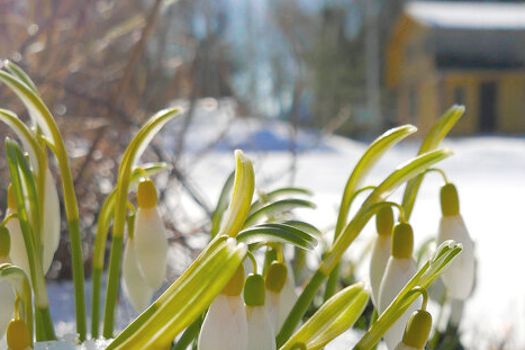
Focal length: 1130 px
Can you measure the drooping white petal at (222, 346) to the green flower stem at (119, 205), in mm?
About 72 millimeters.

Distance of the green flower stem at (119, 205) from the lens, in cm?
26.2 centimeters.

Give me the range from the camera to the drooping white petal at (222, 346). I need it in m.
0.203 meters or so.

